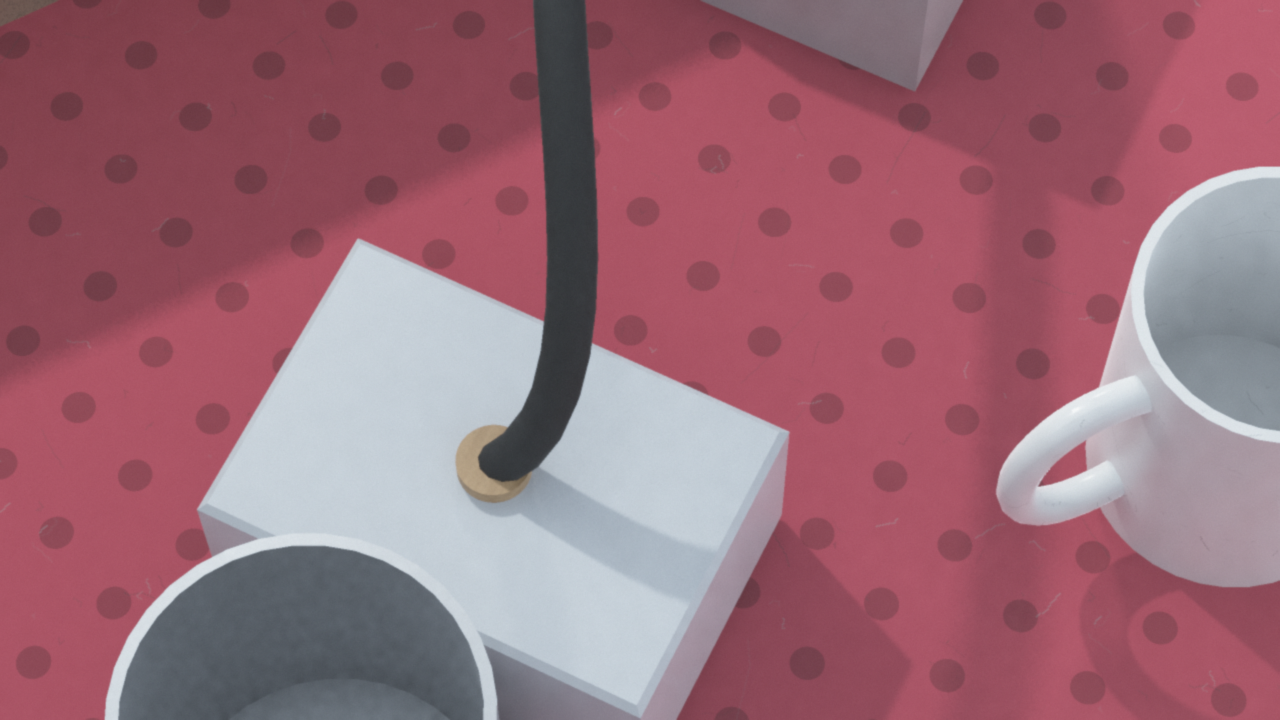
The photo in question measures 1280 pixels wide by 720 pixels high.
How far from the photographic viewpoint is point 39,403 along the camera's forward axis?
36.55 inches

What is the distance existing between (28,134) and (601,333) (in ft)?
0.569

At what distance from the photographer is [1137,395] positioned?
83.8cm

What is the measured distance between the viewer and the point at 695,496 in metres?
0.852

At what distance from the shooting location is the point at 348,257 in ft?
2.893

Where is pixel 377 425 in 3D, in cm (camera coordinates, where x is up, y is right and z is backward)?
(-1.6, -6.6, -86.0)

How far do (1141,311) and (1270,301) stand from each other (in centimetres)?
8.9

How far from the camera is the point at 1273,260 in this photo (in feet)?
2.915

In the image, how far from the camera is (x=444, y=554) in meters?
0.846

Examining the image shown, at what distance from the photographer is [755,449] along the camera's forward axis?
857mm

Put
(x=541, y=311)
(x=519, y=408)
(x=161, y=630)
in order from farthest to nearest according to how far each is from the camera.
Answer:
(x=541, y=311)
(x=519, y=408)
(x=161, y=630)

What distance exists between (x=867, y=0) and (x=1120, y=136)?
0.280 ft

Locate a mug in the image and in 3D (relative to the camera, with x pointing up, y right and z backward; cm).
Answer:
[1160,435], at (-1.9, 12.9, -84.7)

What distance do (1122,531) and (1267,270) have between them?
79 millimetres

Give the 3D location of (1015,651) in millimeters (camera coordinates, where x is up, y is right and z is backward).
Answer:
(-77, 99, -898)

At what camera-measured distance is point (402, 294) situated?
34.48 inches

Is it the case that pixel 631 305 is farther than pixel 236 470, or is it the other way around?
pixel 631 305

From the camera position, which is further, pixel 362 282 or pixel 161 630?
pixel 362 282
